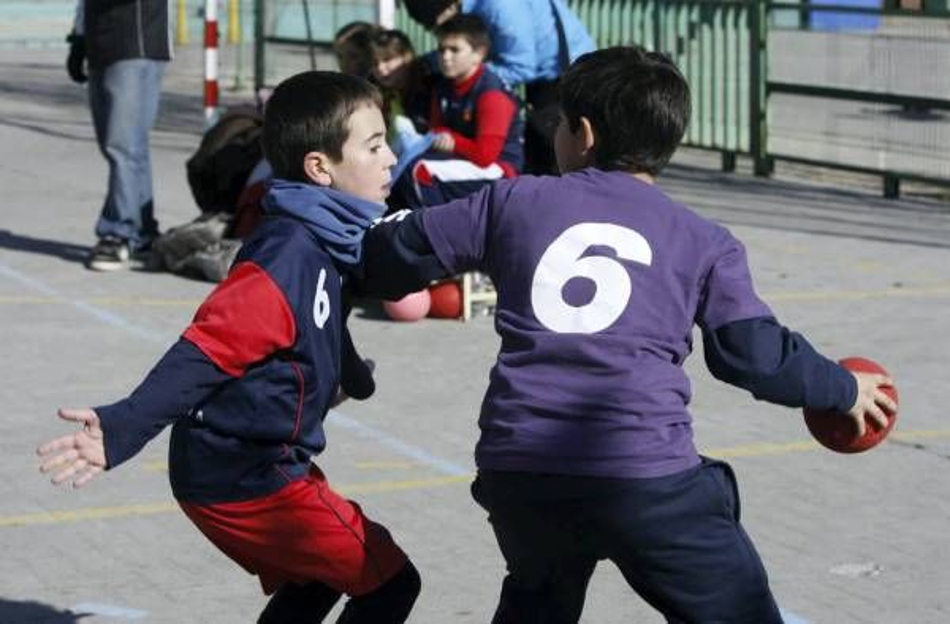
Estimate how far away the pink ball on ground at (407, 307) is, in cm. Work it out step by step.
Endpoints: (384, 313), (431, 298)
Real size ≈ 21.9 cm
Apparent size = √((431 − 384)² + (313 − 298)²) = 49 px
Focal length ≈ 3170 px
Distance from the camera = focal length × real size / apparent size = 3170 × 21.9 / 49 = 1416.8 cm
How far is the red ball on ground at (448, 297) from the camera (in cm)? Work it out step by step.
Endpoints: (446, 280), (446, 319)
Real size ≈ 17.3 cm
Apparent size = 319 − 280 = 39 px
Distance from the camera = focal length × real size / apparent size = 3170 × 17.3 / 39 = 1406.2 cm
